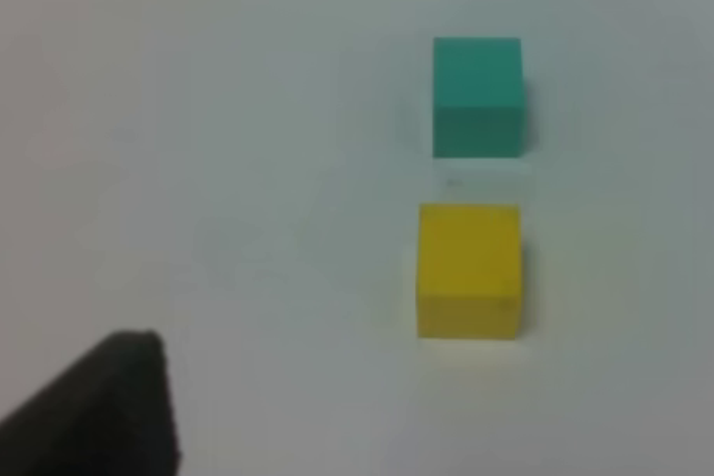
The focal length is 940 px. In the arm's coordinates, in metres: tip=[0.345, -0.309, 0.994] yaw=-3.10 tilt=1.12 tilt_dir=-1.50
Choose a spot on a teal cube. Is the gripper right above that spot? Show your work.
Teal cube: pixel (479, 97)
Spot straight below the gripper: below the image
Error right in the image ≈ 0.010 m
Error up in the image ≈ 0.225 m
Image right, in the arm's axes = (cos(yaw), sin(yaw)) = (cos(-3.10), sin(-3.10)) = (-0.999, -0.042)
Image up, in the arm's axes = (-sin(yaw), cos(yaw)) = (0.042, -0.999)
Move = error right * image right + error up * image up = 0.010 * (-0.999, -0.042) + 0.225 * (0.042, -0.999) = (-0.001, -0.225) m
Goal = tip + move = (0.345, -0.309) + (-0.001, -0.225) = (0.344, -0.534) m
Length of the move = sqrt((-0.001)^2 + (-0.225)^2) = 0.225 m
Lined up (within 0.02 m)? 0.225 >= 0.02, so no
